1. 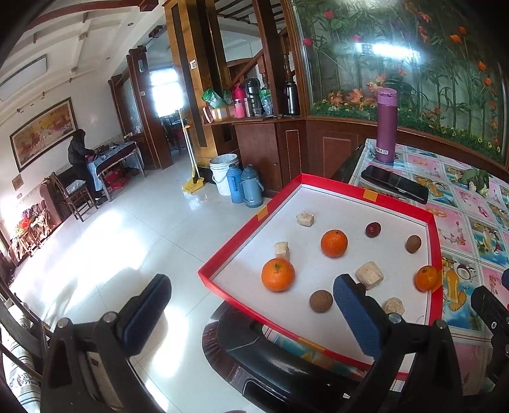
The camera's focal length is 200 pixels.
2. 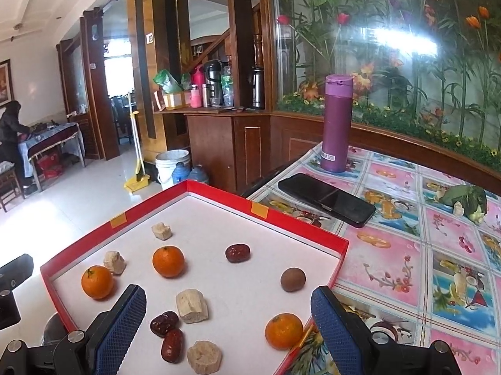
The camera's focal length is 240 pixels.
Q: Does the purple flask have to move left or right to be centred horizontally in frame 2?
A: left
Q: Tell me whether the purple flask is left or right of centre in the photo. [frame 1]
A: right
